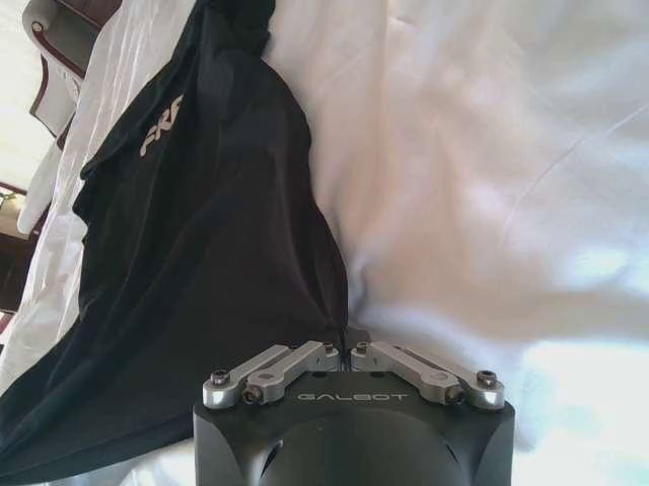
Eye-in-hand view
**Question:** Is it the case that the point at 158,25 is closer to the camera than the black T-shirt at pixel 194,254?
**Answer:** No

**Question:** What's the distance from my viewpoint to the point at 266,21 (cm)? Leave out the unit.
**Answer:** 45.3

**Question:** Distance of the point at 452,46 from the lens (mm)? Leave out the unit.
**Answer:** 251

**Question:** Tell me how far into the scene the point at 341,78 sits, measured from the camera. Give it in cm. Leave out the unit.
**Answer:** 32.5

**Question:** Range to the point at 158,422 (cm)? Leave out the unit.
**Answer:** 31.2

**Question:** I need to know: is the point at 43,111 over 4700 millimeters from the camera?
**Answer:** No

